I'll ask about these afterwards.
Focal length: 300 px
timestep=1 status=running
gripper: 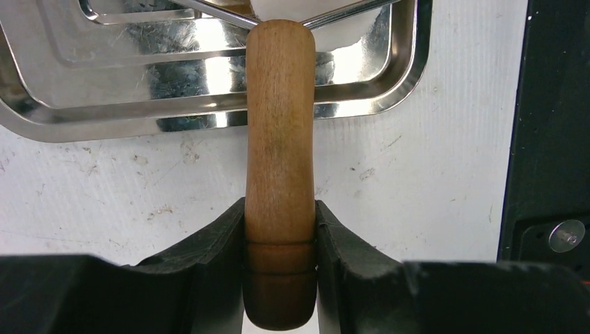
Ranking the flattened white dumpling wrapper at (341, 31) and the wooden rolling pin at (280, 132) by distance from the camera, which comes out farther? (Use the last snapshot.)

The flattened white dumpling wrapper

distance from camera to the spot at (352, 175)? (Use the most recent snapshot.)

8.4 inches

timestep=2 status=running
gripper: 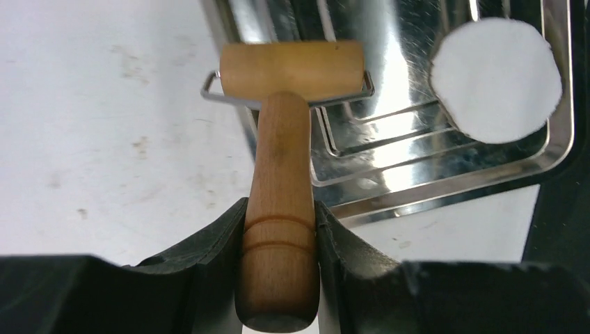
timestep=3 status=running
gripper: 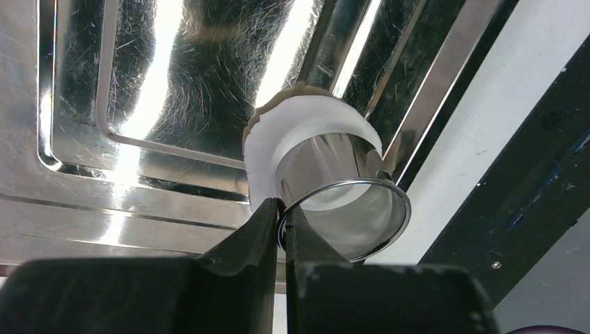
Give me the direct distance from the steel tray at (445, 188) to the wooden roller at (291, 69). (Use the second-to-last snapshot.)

6.9 inches

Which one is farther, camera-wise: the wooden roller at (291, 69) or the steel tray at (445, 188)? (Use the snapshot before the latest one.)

The steel tray

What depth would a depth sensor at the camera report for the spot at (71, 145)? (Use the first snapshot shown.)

7.5 inches

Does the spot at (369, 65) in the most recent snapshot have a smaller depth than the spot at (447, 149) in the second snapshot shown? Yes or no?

Yes

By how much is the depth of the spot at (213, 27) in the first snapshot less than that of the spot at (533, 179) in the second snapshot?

3.2 inches

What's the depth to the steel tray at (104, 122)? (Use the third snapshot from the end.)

7.3 inches

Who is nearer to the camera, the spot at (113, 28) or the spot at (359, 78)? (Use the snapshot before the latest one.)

The spot at (359, 78)

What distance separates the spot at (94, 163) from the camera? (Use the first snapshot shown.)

7.7 inches

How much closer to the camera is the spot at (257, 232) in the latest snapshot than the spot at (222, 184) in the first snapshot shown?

4.3 inches

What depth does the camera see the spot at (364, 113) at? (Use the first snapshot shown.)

7.8 inches

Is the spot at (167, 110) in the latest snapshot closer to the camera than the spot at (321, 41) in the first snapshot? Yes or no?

Yes

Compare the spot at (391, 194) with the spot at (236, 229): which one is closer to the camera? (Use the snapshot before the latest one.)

The spot at (236, 229)

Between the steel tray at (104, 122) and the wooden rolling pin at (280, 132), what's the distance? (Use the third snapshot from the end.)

5.2 inches

